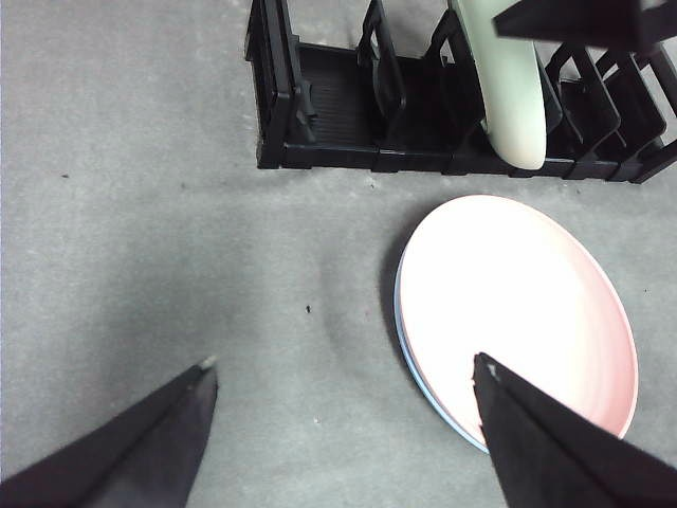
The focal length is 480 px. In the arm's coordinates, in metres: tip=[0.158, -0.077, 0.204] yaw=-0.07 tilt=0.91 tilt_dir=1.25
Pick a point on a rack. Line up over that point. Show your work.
Rack: at (339, 105)
Spot straight below the gripper: (251, 459)
Gap right in the picture ≈ 0.044 m
Gap up in the picture ≈ 0.272 m
Picture right, in the arm's axes = (cos(yaw), sin(yaw)) = (cos(-0.07), sin(-0.07)) = (0.998, -0.070)
Picture up, in the arm's axes = (-sin(yaw), cos(yaw)) = (0.070, 0.998)
Move = gap right * picture right + gap up * picture up = 0.044 * (0.998, -0.070) + 0.272 * (0.070, 0.998) = (0.063, 0.268) m
Goal = tip + move = (0.158, -0.077) + (0.063, 0.268) = (0.221, 0.191) m
Length of the move = sqrt(0.063^2 + 0.268^2) = 0.275 m
Lined up to begin with (within 0.02 m)? 0.275 >= 0.02, so no
